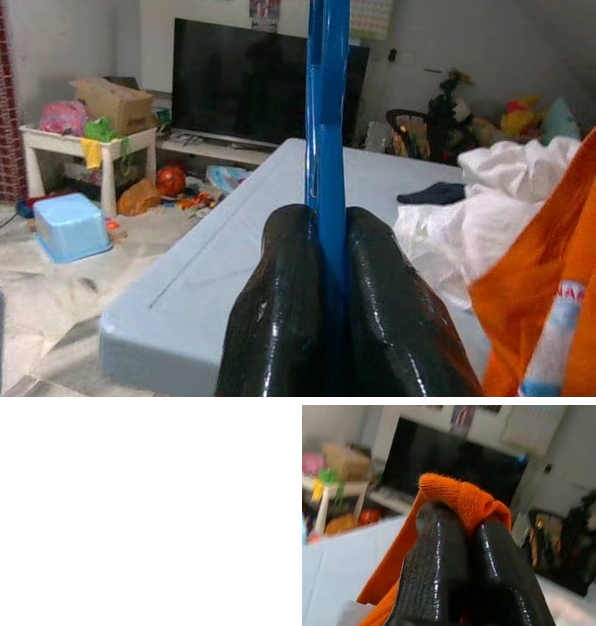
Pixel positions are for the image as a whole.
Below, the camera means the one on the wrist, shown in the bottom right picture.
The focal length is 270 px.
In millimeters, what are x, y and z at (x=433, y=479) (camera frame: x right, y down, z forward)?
(-5, -12, 85)

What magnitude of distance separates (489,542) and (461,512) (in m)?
0.01

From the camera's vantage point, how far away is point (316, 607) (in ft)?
1.22

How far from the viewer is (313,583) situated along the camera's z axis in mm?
416

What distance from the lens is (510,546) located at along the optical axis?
0.07 meters

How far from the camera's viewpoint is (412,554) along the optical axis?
69 mm

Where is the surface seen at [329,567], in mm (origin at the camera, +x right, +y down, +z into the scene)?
(-216, 94, 469)

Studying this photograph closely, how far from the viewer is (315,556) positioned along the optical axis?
48.2 cm

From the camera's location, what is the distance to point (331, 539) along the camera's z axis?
56.5 centimetres

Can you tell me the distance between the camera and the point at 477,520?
0.08m

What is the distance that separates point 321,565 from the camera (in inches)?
18.36

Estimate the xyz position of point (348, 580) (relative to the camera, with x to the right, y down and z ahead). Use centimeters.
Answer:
(-17.6, 11.4, 45.6)

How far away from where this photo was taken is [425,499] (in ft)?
0.29

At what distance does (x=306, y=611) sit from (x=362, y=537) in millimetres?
281
